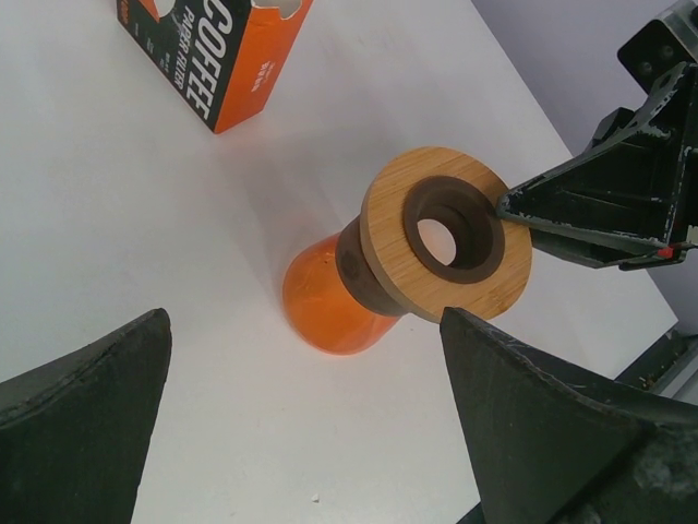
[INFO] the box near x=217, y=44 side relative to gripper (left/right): left
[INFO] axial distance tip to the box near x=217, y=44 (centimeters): 23.2
